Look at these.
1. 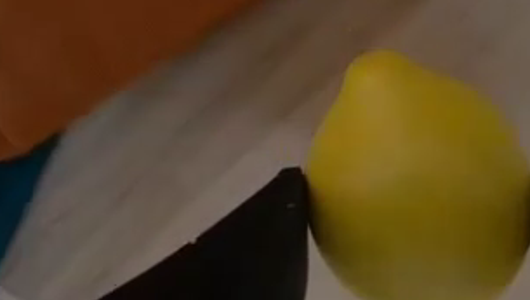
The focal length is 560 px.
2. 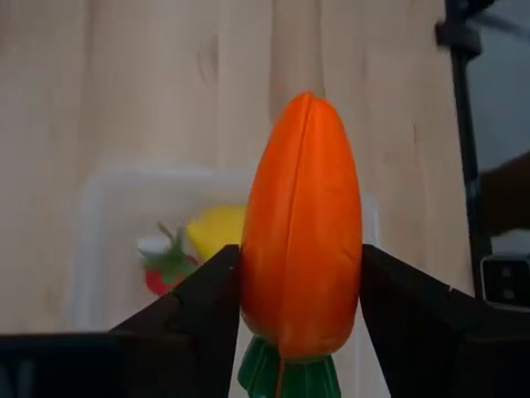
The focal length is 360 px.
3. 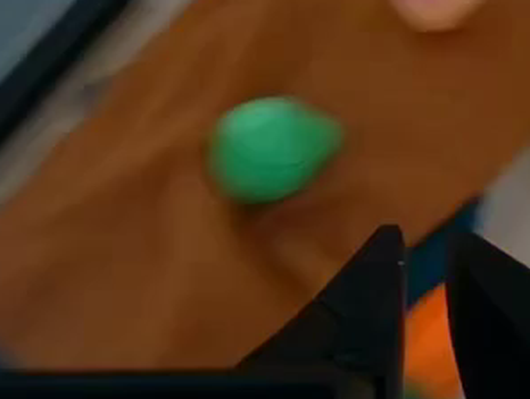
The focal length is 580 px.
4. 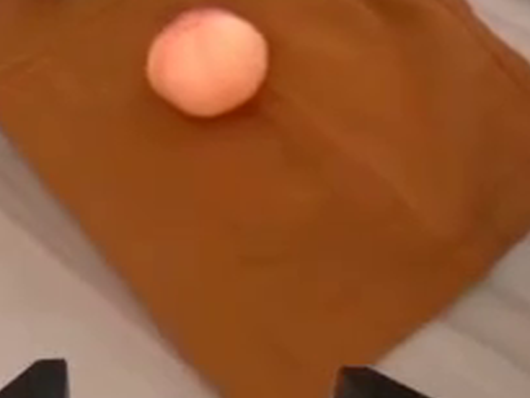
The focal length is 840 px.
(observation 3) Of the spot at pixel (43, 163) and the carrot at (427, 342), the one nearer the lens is the carrot at (427, 342).
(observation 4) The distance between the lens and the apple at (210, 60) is 40 centimeters.
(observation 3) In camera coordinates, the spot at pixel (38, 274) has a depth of 32 centimeters.
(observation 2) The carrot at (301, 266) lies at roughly 9 centimeters from the camera.
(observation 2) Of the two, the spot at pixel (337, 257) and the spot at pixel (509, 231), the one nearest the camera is the spot at pixel (337, 257).
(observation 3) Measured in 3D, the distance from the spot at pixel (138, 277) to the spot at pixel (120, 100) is 10 centimeters.
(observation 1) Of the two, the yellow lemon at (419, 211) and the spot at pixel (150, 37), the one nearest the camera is the yellow lemon at (419, 211).
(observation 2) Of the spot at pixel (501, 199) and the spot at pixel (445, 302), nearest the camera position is the spot at pixel (445, 302).
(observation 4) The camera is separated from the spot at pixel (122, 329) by 38 centimeters.
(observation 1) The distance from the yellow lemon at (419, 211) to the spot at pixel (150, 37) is 6 centimeters.
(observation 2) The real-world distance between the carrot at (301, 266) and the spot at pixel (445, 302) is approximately 3 centimeters.
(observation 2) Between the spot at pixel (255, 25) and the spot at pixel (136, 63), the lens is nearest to the spot at pixel (136, 63).
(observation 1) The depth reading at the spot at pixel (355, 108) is 9 centimeters.
